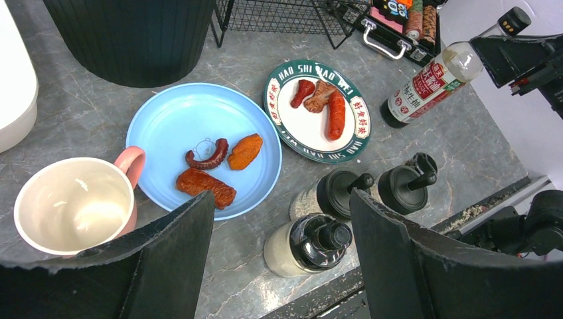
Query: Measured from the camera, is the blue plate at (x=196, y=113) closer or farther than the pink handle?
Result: farther
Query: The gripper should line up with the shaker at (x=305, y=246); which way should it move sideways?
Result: right
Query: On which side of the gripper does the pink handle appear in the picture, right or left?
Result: left
